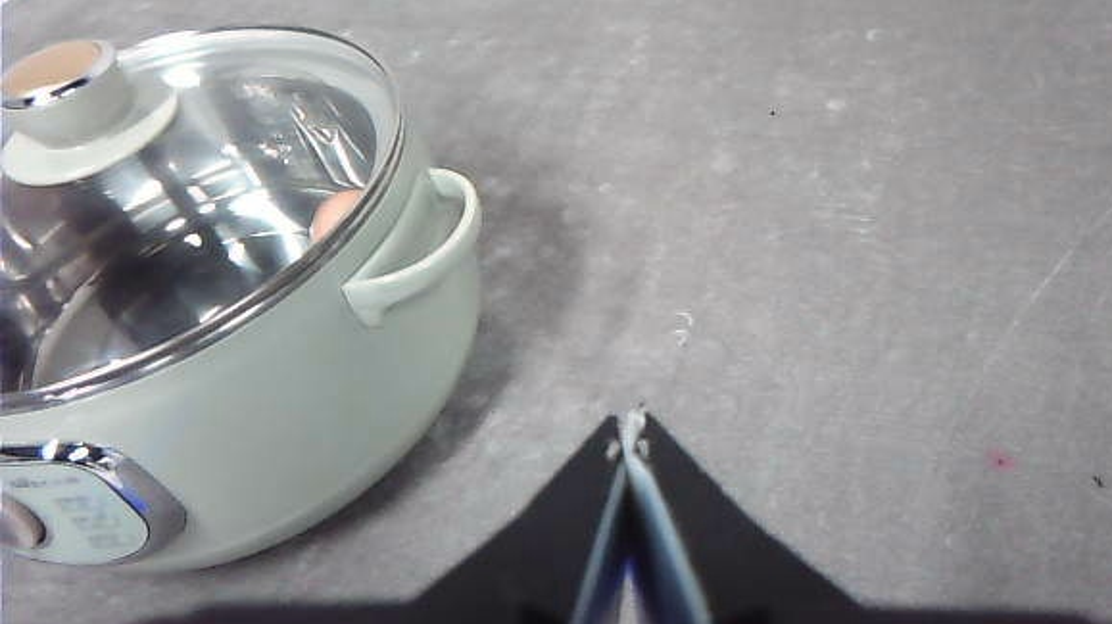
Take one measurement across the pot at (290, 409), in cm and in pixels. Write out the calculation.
Real size ≈ 25.1 cm
Edge pixels: (241, 27), (241, 557)
Size in pixels = 557 - 27 = 530 px
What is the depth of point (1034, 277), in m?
0.433
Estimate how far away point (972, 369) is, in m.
0.401
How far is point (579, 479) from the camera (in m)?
0.105
